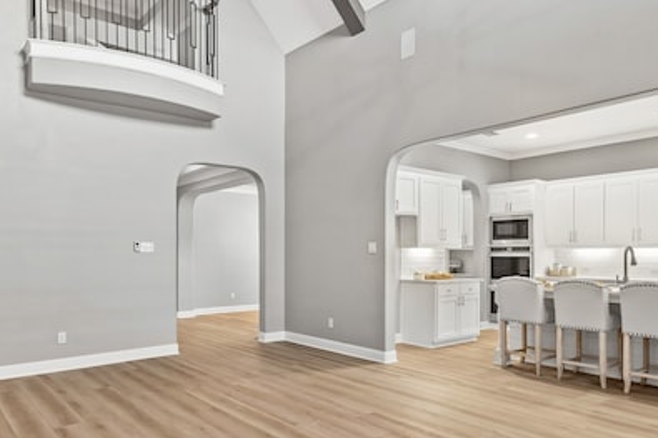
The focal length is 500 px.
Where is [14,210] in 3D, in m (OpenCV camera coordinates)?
(-3.17, -0.07, 5.03)

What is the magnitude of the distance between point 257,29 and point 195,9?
85 centimetres

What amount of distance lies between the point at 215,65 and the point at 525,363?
17.3ft

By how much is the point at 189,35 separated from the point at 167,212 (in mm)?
2421

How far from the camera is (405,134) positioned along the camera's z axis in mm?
5683

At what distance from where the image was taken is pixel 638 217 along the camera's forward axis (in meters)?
7.71

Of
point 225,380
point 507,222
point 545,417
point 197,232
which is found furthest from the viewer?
point 197,232

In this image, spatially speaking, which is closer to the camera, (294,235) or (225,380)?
(225,380)

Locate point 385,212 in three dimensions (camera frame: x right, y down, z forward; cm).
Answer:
(65, -6, 590)

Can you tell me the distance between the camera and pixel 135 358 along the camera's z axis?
566cm

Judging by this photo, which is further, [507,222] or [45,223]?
[507,222]

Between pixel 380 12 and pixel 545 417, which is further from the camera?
pixel 380 12

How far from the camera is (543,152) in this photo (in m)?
9.09

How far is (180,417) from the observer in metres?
3.66

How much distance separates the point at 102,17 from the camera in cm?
874

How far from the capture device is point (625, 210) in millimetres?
7871

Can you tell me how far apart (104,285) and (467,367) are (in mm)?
4152

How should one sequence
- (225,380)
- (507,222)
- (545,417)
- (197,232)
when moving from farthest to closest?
(197,232) > (507,222) > (225,380) > (545,417)

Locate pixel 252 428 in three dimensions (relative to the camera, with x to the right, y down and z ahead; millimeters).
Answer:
(-542, 1482, 3419)

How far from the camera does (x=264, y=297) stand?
23.0 feet

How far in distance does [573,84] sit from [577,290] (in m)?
1.97

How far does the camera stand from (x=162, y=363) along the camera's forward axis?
548 centimetres

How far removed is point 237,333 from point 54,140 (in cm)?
380
